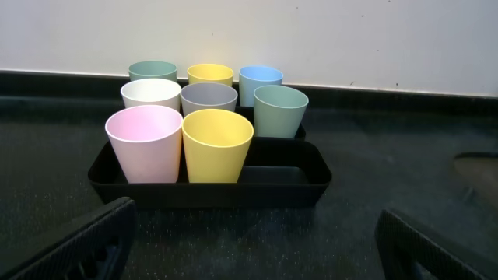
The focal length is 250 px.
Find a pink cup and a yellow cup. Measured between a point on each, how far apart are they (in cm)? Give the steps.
Pink cup: pixel (142, 127), depth ≈ 29.0 cm
Yellow cup: pixel (216, 129), depth ≈ 31.4 cm
Gap in the image plane ≈ 8.3 cm
Depth gap = 31.4 - 29.0 = 2.4 cm
Distance = √(gap in the image plane² + depth gap²) = √(8.3² + 2.4²) = 8.6 cm
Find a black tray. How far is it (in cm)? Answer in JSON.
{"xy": [285, 175], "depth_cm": 35.2}
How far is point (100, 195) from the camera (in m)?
0.262
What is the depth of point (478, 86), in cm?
55.5
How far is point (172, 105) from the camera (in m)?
0.340
